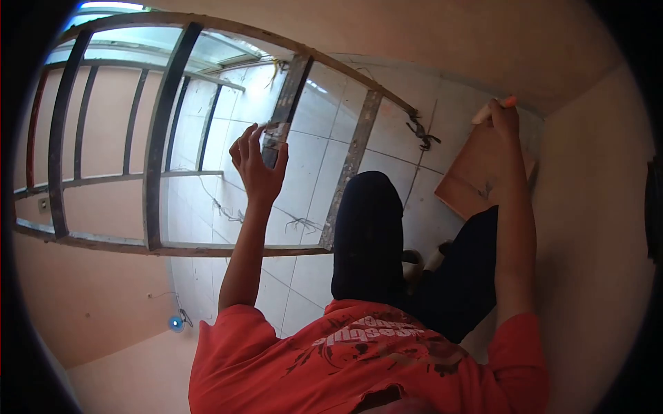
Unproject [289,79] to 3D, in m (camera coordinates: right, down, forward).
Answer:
(-0.103, -0.280, 0.386)

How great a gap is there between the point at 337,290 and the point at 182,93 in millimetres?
1047

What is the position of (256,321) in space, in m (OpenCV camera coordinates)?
(-0.153, 0.211, 0.344)

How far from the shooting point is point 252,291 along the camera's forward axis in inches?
16.59

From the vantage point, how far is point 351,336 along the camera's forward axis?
0.965ft

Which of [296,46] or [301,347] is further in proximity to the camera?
[296,46]

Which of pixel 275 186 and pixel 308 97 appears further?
pixel 308 97

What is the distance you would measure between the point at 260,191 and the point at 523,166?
52.6 centimetres

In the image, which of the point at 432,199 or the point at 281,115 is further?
the point at 432,199

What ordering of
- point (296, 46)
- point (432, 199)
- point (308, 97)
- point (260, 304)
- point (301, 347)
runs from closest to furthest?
point (301, 347)
point (296, 46)
point (432, 199)
point (308, 97)
point (260, 304)

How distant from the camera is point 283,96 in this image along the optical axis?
397 millimetres

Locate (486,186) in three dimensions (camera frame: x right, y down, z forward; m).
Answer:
(0.532, -0.085, 0.616)

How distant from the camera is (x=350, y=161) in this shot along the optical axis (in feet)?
1.981

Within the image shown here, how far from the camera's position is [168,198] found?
1.832 meters

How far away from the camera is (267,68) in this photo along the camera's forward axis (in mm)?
990

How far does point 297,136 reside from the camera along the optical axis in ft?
3.108

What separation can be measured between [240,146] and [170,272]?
2.685m

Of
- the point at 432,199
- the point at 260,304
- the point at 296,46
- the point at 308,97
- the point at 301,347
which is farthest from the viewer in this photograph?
the point at 260,304

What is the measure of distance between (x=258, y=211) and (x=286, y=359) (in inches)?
10.91

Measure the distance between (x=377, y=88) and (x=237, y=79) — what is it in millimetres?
1113

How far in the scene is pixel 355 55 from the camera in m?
0.729

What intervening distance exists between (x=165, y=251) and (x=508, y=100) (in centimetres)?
80.1

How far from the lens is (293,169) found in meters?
0.983
